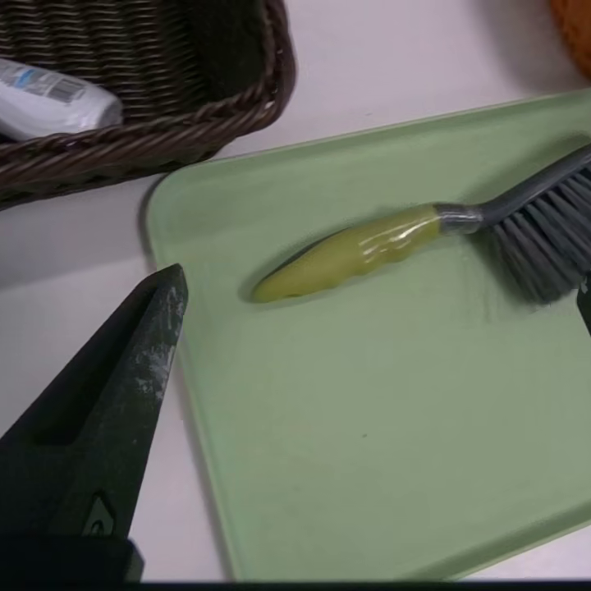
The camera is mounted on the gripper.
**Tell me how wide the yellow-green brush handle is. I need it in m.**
0.026 meters.

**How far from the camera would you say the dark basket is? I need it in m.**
0.331 meters.

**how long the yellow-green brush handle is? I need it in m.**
0.116 meters.

